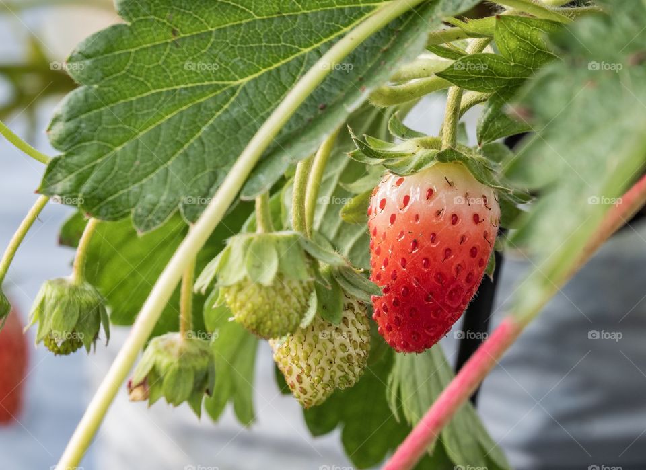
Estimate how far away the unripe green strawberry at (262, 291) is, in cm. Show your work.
Endpoints: (194, 285), (314, 284)
Real span ≈ 2.3 cm
Apparent span = √((314 - 194)² + (285 - 284)²) = 120 px
Focal length ≈ 1880 px
Depth = focal length × real span / apparent span = 1880 × 2.3 / 120 = 36.0 cm
